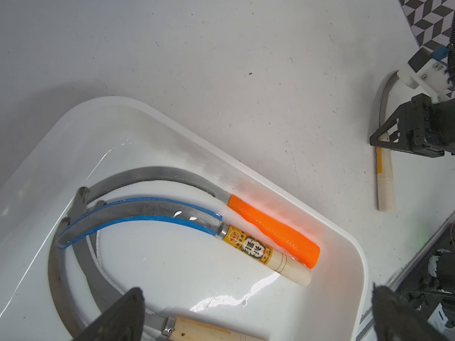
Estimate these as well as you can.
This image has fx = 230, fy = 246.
**Question:** Determine the left-right offset of the labelled-handle sickle at pixel (248, 246) from the fingertips.
**Answer:** 0.004 metres right, roughly.

**Question:** How deep is the labelled-handle sickle at pixel (248, 246) relative to the fingertips, in the gripper's pointing direction?
**Answer:** 0.144 metres forward.

**Question:** what's the forward distance to the orange-handled sickle at pixel (273, 231) from the fingertips along the gripper's pointing direction
**Answer:** Roughly 0.167 metres ahead of the tips.

**Question:** How should I move, left or right, to get my gripper in line with the orange-handled sickle at pixel (273, 231)?
**Answer:** For the orange-handled sickle at pixel (273, 231), it's right.

